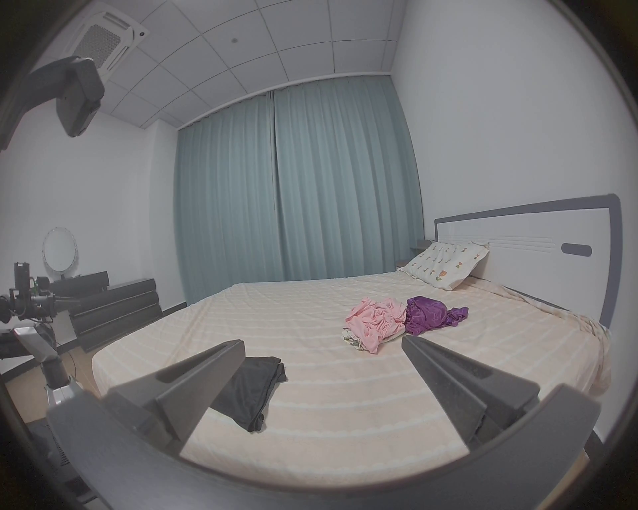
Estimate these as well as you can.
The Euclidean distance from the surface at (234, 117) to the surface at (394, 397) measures 10.0 ft.
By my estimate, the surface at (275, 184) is 6.2 ft from the camera.
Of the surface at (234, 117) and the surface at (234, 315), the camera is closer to the surface at (234, 315).
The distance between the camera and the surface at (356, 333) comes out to 1.8 ft.
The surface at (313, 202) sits 6.0 ft from the camera.
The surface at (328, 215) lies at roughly 6.0 ft from the camera.
